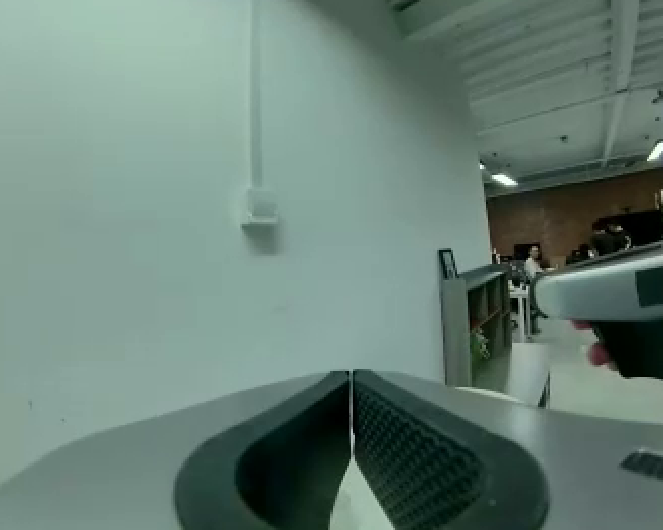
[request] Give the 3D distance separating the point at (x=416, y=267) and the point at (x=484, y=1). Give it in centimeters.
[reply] About 138.8 cm.
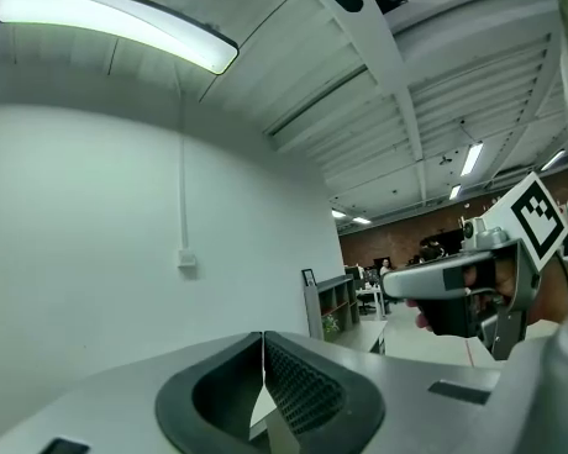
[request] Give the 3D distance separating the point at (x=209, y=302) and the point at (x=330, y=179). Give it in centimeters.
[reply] About 279.5 cm.
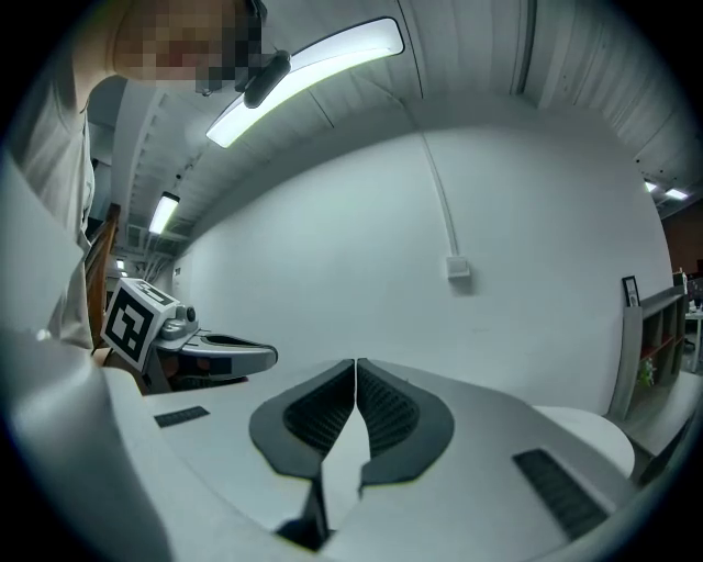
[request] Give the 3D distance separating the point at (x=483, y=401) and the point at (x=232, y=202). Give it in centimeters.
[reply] About 249.7 cm.
